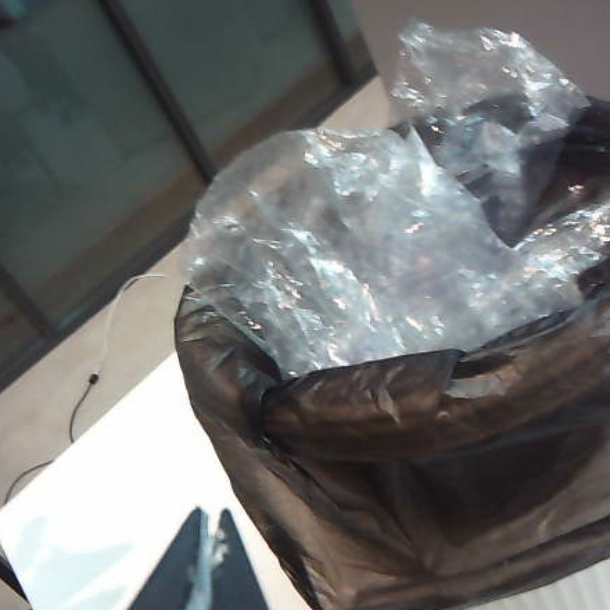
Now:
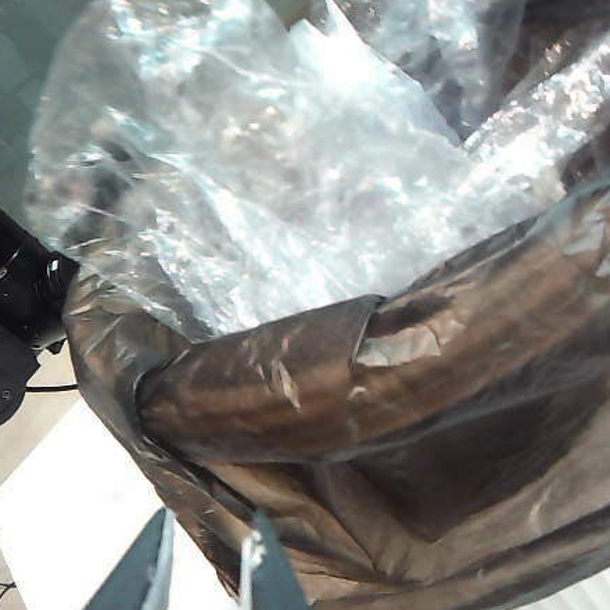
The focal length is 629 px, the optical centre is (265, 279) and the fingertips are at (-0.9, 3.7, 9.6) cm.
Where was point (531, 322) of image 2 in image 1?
[565, 378]
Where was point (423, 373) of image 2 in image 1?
[490, 406]
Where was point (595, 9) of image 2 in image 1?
out of view
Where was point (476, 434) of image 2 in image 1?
[508, 461]
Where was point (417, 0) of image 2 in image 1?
[474, 134]
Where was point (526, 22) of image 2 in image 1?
[559, 163]
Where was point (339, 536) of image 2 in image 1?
[395, 532]
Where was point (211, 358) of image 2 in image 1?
[328, 382]
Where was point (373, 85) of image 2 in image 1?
[445, 197]
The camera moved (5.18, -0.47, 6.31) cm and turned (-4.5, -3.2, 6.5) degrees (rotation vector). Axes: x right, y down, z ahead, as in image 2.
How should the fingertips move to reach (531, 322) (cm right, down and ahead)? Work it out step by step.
In image 1: (565, 378)
Lens distortion: small
Without the rotation = (565, 378) rotated by (4.5, 3.2, -6.5) degrees = (614, 293)
Parallax in x = 614 − 531 = 83 px
Pixels from centre = 614 − 265 = 349 px
Depth = (focal length × move right − pixels from centre × move ahead) / parallax = (629 × 5.18 − 349 × 6.31) / 83 = (3258.22 − 2202.19) / 83 = 1056.03 / 83 = 12.7 cm
Right of the camera = (x − centre x) × depth / focal length = (531 − 265) × 12.7 / 629 = 5.4 cm
Down from the camera = (y − centre y) × depth / focal length = (322 − 279) × 12.7 / 629 = 0.9 cm
From the fingertips = (right, down, depth) − fingertips = (5.4, 0.9, 12.7) − (-0.9, 3.7, 9.6) = (6.3, -2.8, 3.1) cm
If I closed now, would that point be between the fingertips? no
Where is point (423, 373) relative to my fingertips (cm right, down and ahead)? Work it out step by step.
In image 1: (490, 406)
Lens distortion: small
Without the rotation = (490, 406) rotated by (4.5, 3.2, -6.5) degrees = (538, 329)
Parallax in x = 538 − 423 = 115 px
Pixels from centre = 538 − 265 = 273 px
Depth = (focal length × move right − pixels from centre × move ahead) / parallax = (629 × 5.18 − 273 × 6.31) / 115 = (3258.22 − 1722.63) / 115 = 1535.59 / 115 = 13.4 cm
Right of the camera = (x − centre x) × depth / focal length = (423 − 265) × 13.4 / 629 = 3.4 cm
Down from the camera = (y − centre y) × depth / focal length = (373 − 279) × 13.4 / 629 = 2.0 cm
From the fingertips = (right, down, depth) − fingertips = (3.4, 2.0, 13.4) − (-0.9, 3.7, 9.6) = (4.3, -1.7, 3.8) cm
If I closed now, would that point be between the fingertips? no
